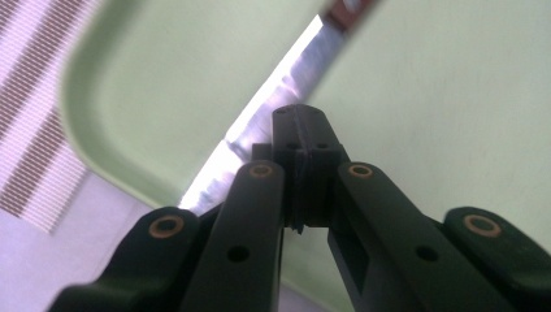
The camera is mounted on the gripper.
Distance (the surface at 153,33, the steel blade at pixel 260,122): 5.7 centimeters.
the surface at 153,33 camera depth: 11.4 centimeters.
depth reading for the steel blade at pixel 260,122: 11.5 centimeters.
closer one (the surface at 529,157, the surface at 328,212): The surface at 328,212.
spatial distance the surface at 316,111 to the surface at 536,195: 9.9 centimeters.
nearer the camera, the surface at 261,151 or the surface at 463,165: The surface at 261,151.
